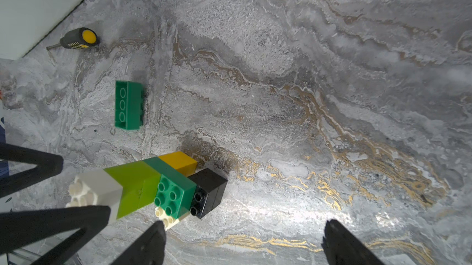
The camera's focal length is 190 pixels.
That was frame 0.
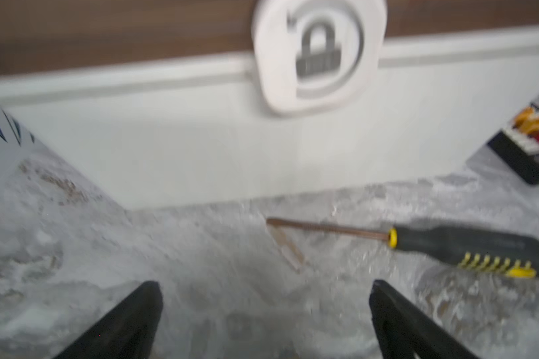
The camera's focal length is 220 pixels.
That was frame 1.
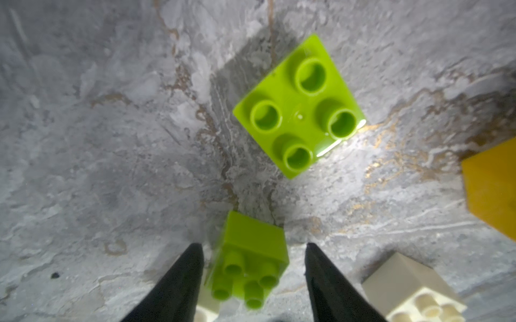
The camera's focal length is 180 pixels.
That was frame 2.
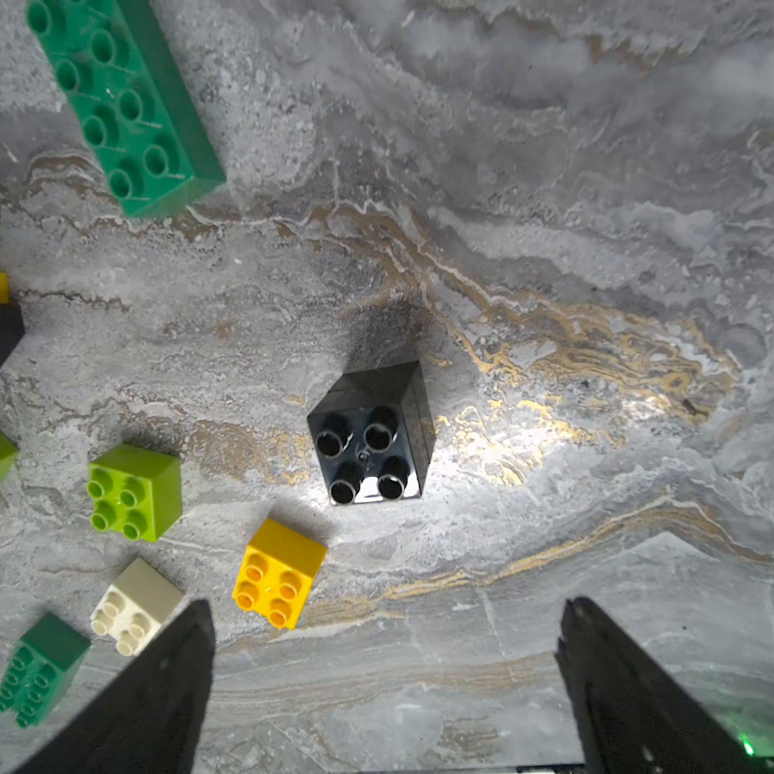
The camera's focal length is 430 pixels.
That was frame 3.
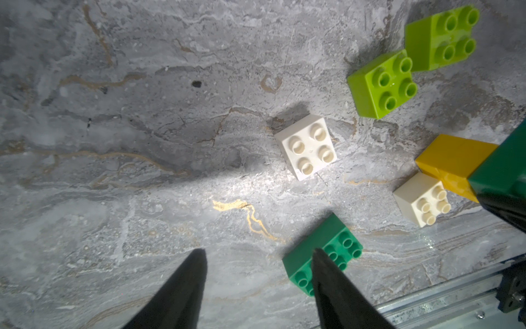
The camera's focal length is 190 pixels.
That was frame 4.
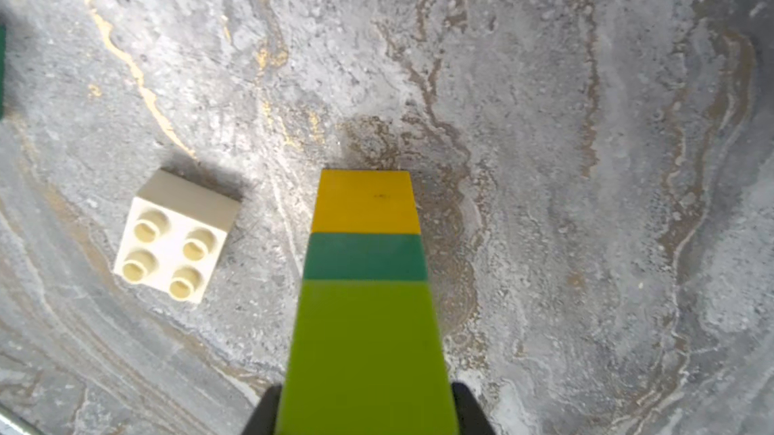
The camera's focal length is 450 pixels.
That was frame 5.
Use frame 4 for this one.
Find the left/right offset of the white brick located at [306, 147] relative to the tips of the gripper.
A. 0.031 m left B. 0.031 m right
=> B. 0.031 m right
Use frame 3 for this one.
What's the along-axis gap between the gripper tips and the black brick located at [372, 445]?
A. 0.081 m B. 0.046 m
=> B. 0.046 m
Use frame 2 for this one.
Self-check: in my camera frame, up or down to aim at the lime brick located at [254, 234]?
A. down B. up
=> B. up
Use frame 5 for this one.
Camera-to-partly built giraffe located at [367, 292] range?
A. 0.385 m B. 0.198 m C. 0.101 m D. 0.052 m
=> C. 0.101 m
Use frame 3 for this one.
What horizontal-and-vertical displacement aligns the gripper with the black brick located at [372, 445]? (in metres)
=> 0.007 m left, 0.013 m up.
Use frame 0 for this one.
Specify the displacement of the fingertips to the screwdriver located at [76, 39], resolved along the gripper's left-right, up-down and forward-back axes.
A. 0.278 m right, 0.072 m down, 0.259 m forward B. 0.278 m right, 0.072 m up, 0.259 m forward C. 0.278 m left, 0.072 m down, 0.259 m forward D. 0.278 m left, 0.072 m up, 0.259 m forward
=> D. 0.278 m left, 0.072 m up, 0.259 m forward
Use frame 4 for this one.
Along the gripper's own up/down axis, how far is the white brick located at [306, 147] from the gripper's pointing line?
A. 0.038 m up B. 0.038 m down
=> A. 0.038 m up
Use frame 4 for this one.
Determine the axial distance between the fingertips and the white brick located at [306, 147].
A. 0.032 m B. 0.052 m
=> B. 0.052 m
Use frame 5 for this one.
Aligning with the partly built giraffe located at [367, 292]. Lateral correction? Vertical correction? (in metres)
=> 0.001 m left, 0.017 m up.
